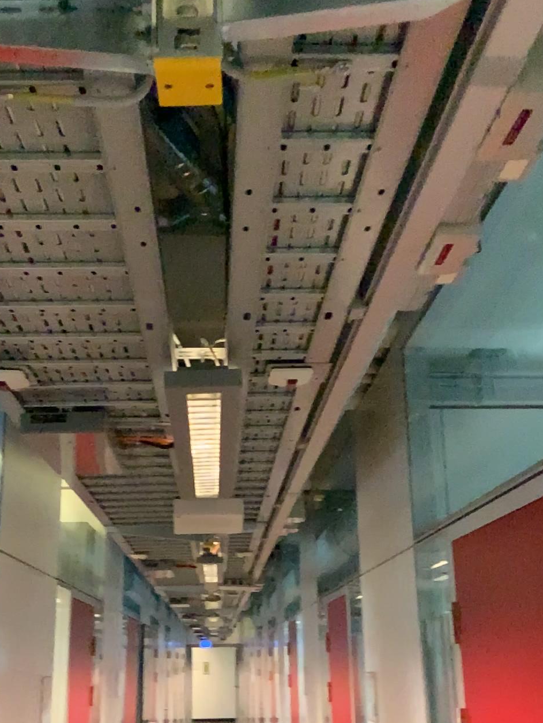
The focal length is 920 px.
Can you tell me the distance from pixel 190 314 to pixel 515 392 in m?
1.71

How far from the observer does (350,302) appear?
153 centimetres

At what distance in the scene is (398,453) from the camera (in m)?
3.60

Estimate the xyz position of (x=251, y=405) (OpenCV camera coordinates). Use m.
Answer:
(-0.05, 0.11, 2.20)

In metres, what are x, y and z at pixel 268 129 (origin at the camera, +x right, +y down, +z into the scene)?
(0.00, -0.26, 1.05)

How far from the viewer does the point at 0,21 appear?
0.83 meters

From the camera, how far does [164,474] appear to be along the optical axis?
2891mm

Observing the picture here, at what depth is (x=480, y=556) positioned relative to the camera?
2565 millimetres

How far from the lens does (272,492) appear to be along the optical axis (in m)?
3.13

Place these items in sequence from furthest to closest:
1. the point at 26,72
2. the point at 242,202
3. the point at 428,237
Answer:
1. the point at 428,237
2. the point at 242,202
3. the point at 26,72

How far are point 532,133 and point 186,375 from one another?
0.95 m

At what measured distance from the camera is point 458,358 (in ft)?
13.1

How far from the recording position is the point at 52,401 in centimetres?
203

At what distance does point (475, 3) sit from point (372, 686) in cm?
359

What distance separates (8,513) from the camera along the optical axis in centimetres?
337

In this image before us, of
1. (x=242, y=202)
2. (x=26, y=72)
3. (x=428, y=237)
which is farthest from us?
(x=428, y=237)

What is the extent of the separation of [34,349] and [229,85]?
0.83 m

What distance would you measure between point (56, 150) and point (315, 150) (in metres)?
0.30

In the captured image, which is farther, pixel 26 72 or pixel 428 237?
pixel 428 237

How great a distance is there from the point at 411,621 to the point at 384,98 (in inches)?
111

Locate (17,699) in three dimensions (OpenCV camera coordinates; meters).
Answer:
(-0.95, 1.26, 3.35)
